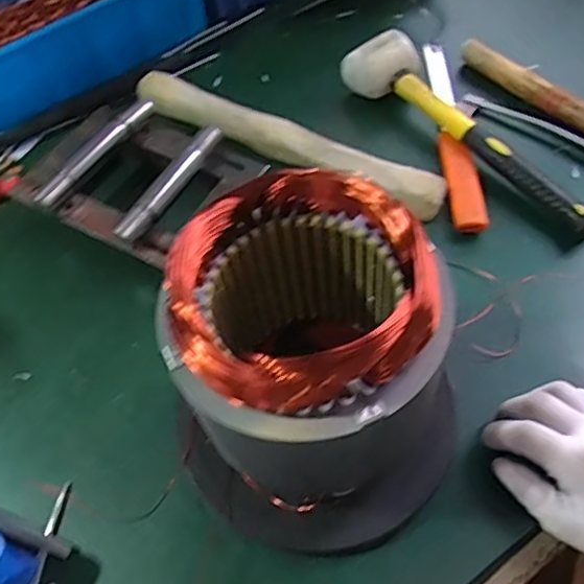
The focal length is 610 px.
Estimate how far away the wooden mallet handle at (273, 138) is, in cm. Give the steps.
Edge pixels: (139, 80), (443, 202)
Physical span ≈ 30.5 cm
Span in the image = √((443 - 139)² + (202 - 80)²) = 328 px
Distance from the camera = focal length × physical span / span in the image = 610 × 30.5 / 328 = 56.7 cm
